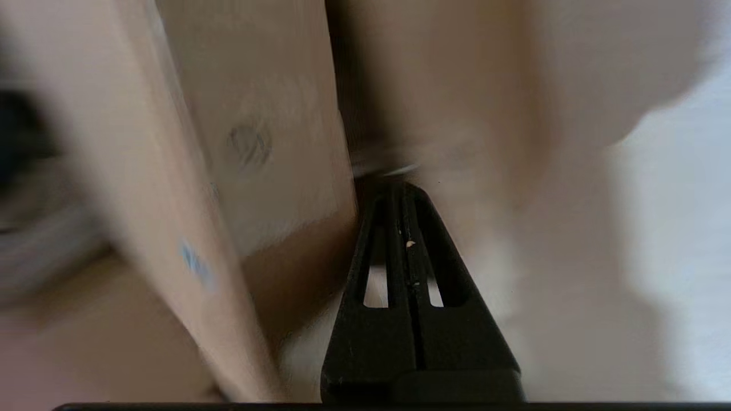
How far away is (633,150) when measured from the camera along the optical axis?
0.197 meters

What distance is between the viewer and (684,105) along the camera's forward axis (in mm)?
172

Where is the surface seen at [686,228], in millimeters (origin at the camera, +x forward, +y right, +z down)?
(204, 179, 12)

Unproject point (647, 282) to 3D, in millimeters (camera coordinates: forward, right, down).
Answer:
(232, 179, 48)

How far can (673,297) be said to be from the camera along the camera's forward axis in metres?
0.230

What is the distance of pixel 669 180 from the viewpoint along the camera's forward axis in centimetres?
19.5

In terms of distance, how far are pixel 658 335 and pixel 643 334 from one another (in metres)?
0.011

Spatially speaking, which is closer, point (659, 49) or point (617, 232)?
point (659, 49)

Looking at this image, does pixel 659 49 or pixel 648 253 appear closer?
pixel 659 49

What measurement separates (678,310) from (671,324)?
0.041 feet

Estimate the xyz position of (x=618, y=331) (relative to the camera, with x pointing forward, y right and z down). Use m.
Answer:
(0.237, 0.164, 0.081)

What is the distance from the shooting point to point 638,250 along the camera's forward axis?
225 mm

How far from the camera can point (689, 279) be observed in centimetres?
21.9

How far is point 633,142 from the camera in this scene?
19.5 cm

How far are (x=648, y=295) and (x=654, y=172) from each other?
0.088 metres

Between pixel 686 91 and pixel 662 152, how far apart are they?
33 millimetres

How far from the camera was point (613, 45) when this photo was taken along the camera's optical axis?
17.5cm

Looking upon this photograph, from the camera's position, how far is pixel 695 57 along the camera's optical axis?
0.526ft

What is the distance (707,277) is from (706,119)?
0.100 m
